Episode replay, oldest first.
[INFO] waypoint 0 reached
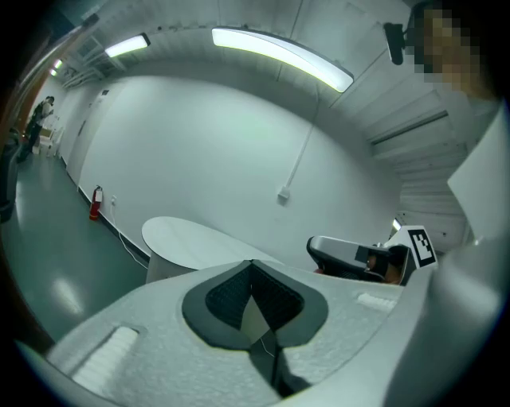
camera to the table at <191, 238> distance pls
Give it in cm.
Around 68.8 cm.

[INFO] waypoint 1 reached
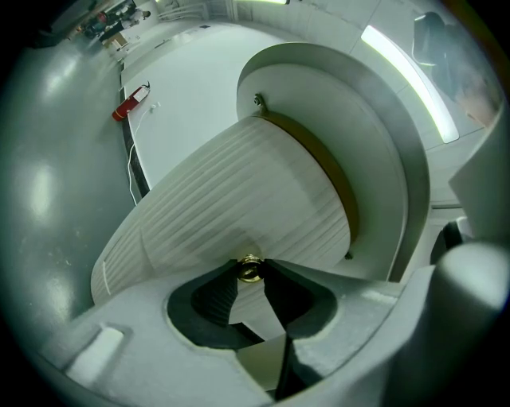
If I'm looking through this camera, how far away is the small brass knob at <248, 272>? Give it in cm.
Around 10.4 cm.

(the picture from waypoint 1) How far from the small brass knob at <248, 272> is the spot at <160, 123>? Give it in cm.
Around 117.8 cm.

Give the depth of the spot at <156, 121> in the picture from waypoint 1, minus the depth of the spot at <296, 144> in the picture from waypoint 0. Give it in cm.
-36.7 cm.

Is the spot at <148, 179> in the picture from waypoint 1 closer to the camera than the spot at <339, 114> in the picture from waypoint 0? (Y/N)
Y.

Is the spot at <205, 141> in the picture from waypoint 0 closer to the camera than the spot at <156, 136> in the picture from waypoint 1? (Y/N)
N.

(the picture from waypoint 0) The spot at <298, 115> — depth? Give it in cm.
Around 104.8 cm.

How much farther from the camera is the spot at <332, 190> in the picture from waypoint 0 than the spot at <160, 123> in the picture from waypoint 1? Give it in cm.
42.5 cm.

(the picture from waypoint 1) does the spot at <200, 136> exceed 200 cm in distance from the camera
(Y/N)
N.

